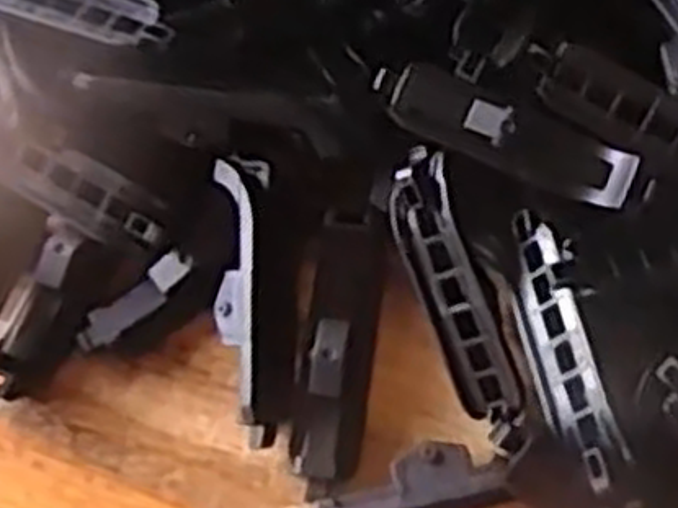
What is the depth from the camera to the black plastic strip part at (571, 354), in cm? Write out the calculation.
Opposite edges: (519, 213), (605, 496)
Real size across the line of sight ≈ 7.2 cm
Size in pixels = √((605 - 519)² + (496 - 213)²) = 296 px
Focal length ≈ 1170 px
Depth = focal length · real size / size in pixels = 1170 · 7.2 / 296 = 28.5 cm
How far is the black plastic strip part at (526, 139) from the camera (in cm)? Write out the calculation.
Opposite edges: (379, 81), (634, 192)
Real size across the line of sight ≈ 7.1 cm
Size in pixels = √((634 - 379)² + (192 - 81)²) = 278 px
Depth = focal length · real size / size in pixels = 1170 · 7.1 / 278 = 29.9 cm
